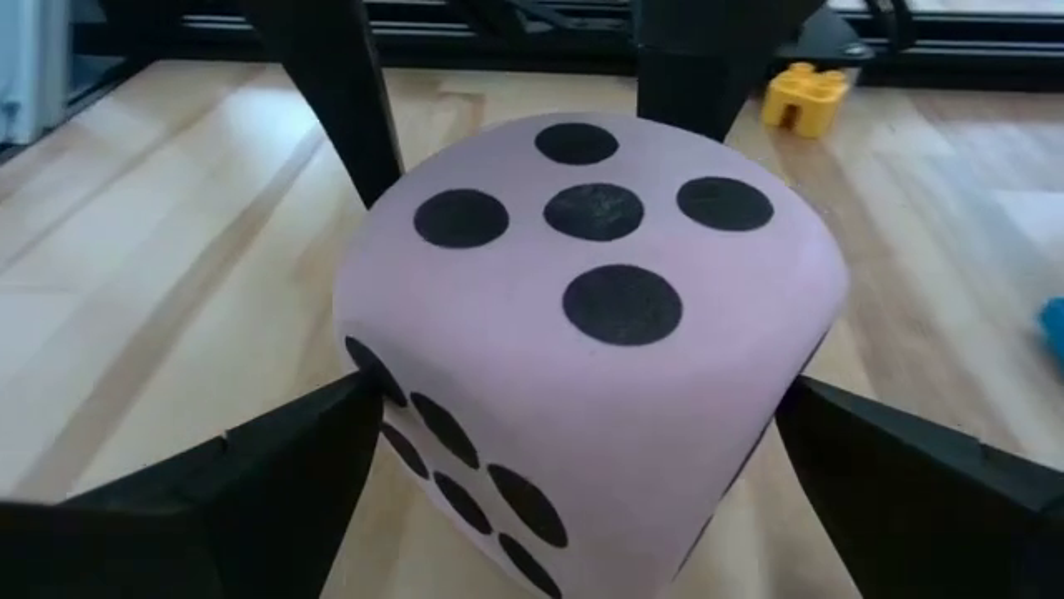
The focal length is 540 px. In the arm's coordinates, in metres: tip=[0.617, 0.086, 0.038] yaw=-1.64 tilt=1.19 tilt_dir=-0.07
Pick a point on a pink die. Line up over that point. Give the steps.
Pink die: at (592, 282)
Where the gripper would land: (586, 394)
Gap right in the picture ≈ -0.002 m
Gap up in the picture ≈ -0.009 m (as if seen from straight overhead; perspective puts the point's pixel above the landing spot)
Picture right, in the arm's axes = (cos(yaw), sin(yaw)) = (cos(-1.64), sin(-1.64)) = (-0.069, -0.998)
Picture up, in the arm's axes = (-sin(yaw), cos(yaw)) = (0.998, -0.069)
Move = gap right · picture right + gap up · picture up = -0.002 · (-0.069, -0.998) + (-0.009) · (0.998, -0.069) = (-0.009, 0.003) m
Target = tip + move = (0.617, 0.086) + (-0.009, 0.003) = (0.608, 0.089) m
Length of the move = √((-0.009)² + 0.003²) = 0.009 m
Already lined up (within 0.02 m)? 0.009 < 0.02, so yes
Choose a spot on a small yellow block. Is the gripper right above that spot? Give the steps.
Small yellow block: at (807, 92)
Where the gripper would land: (586, 394)
Gap right in the picture ≈ 0.125 m
Gap up in the picture ≈ 0.197 m
Picture right, in the arm's axes = (cos(yaw), sin(yaw)) = (cos(-1.64), sin(-1.64)) = (-0.069, -0.998)
Picture up, in the arm's axes = (-sin(yaw), cos(yaw)) = (0.998, -0.069)
Move = gap right · picture right + gap up · picture up = 0.125 · (-0.069, -0.998) + 0.197 · (0.998, -0.069) = (0.188, -0.138) m
Target = tip + move = (0.617, 0.086) + (0.188, -0.138) = (0.805, -0.052) m
Length of the move = √(0.188² + (-0.138)²) = 0.233 m
Lined up (within 0.02 m)? 0.233 ≥ 0.02, so no
